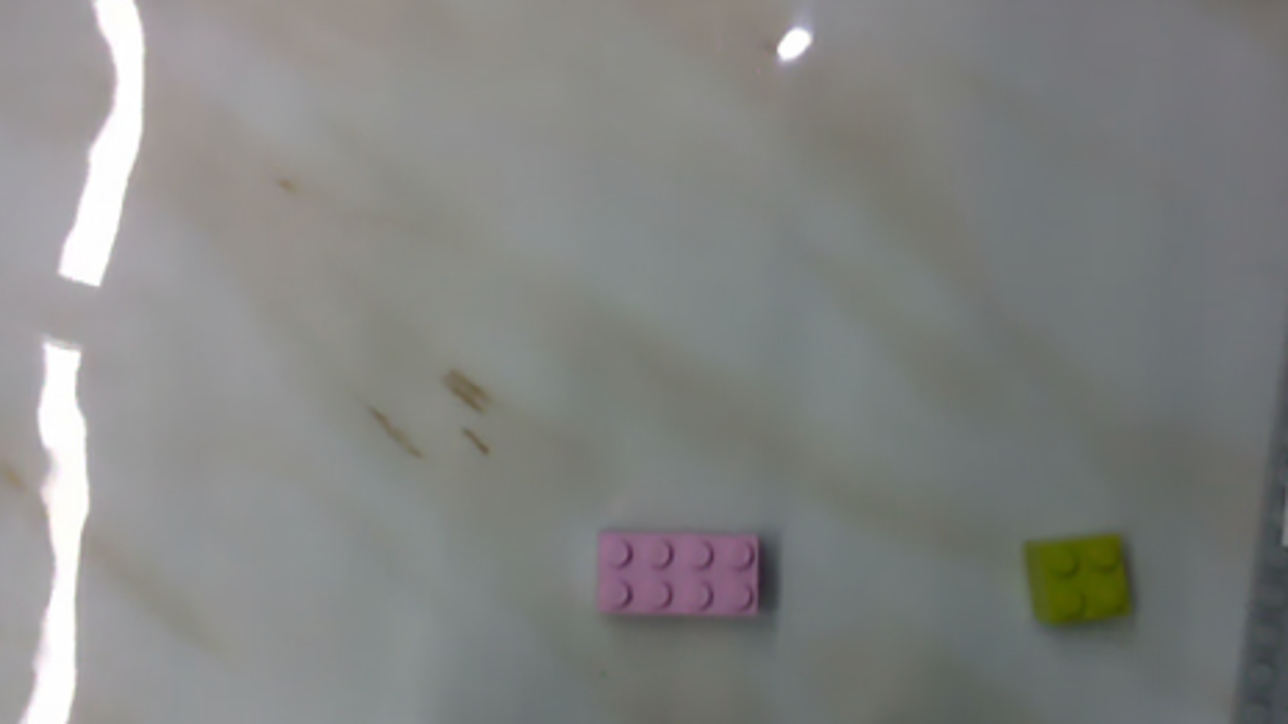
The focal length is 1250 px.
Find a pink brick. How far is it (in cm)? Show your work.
Location: (670, 572)
Edges: (598, 574), (759, 574)
Size in pixels = 759 - 598 = 161 px
True size ≈ 3.2 cm
Distance = focal length × true size / size in pixels = 1250 × 3.2 / 161 = 24.8 cm
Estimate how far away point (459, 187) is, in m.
0.26
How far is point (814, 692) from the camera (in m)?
0.26
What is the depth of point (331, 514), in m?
0.26
